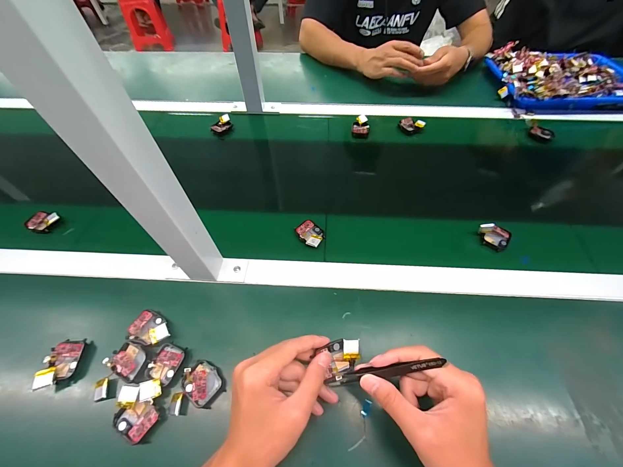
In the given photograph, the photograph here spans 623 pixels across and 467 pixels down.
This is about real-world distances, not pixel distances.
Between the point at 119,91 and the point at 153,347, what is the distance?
11.24 inches

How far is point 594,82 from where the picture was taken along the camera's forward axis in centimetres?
65.9

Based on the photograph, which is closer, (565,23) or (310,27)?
(310,27)

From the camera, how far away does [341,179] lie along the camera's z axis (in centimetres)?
118.9

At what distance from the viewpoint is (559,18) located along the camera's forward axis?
823 millimetres

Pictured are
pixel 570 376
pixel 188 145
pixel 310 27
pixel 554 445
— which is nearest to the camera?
pixel 554 445

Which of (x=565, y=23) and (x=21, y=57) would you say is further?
(x=565, y=23)

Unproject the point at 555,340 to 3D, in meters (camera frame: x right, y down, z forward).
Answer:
(0.311, 0.137, 0.336)

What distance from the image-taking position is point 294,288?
1.254 feet

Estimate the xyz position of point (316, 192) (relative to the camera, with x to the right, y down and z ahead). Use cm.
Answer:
(2.2, -18.4, 119.1)

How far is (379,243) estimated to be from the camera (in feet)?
3.048

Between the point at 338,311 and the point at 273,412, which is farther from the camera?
the point at 338,311

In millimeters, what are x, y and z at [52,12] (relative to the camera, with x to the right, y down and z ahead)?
(-142, -121, 145)

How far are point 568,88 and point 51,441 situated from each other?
113.3cm

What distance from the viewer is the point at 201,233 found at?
0.330 meters

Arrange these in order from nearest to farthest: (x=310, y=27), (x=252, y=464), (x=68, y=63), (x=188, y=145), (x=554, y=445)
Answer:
(x=68, y=63) < (x=252, y=464) < (x=554, y=445) < (x=188, y=145) < (x=310, y=27)

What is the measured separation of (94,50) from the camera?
17.1 cm

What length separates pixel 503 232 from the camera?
426 mm

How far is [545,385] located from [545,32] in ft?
3.608

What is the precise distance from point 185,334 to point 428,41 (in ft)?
8.251

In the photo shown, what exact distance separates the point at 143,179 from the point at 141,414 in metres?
0.259

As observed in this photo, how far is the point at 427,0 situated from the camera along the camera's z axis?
2.584ft

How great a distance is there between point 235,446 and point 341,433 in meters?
0.120
